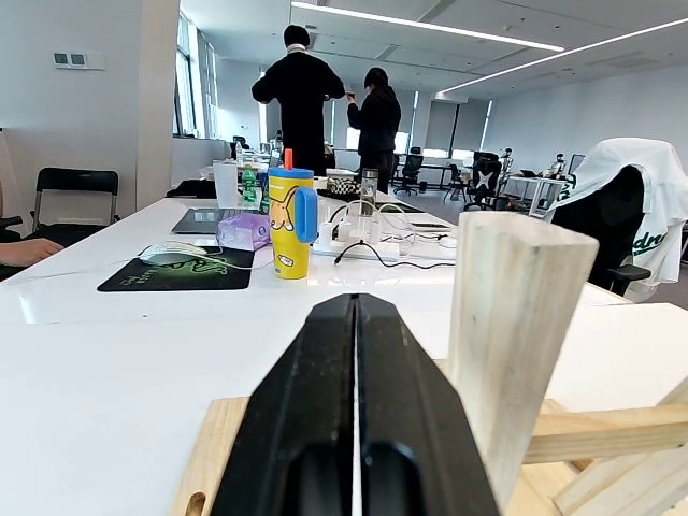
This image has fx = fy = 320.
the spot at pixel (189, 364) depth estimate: 38.3 cm
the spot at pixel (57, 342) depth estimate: 40.5 cm
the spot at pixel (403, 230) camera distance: 108.8 cm
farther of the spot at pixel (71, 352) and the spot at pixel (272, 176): the spot at pixel (272, 176)
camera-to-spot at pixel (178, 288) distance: 57.7 cm
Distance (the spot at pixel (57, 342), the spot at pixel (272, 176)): 39.6 cm
